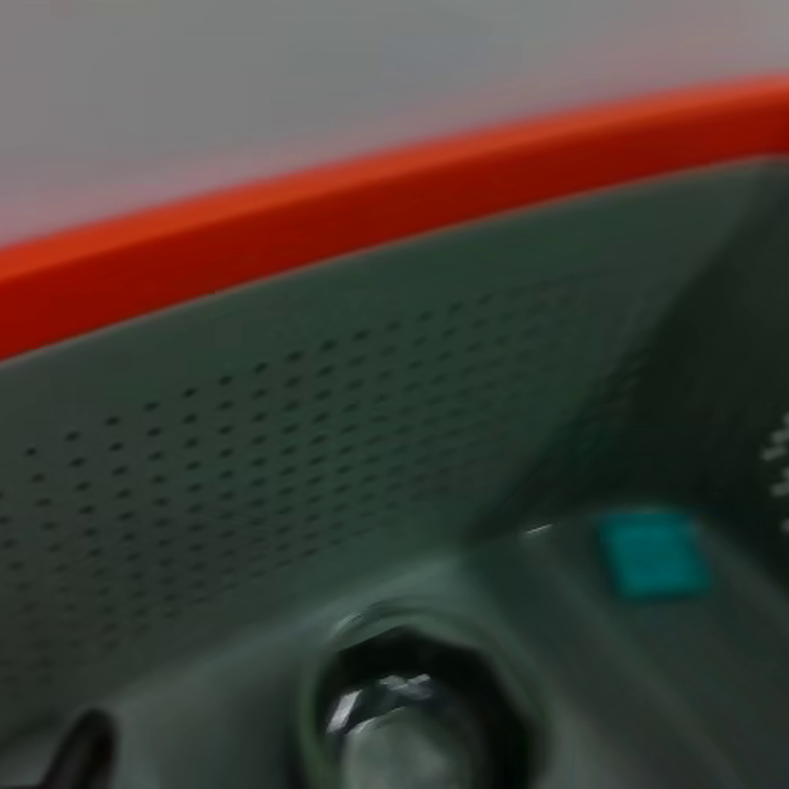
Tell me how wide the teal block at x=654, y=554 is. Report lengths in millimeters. 39
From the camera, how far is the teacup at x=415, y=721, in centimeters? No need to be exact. 34
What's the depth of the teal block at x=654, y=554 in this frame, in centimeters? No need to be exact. 40
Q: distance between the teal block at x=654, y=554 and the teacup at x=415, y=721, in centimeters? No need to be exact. 12
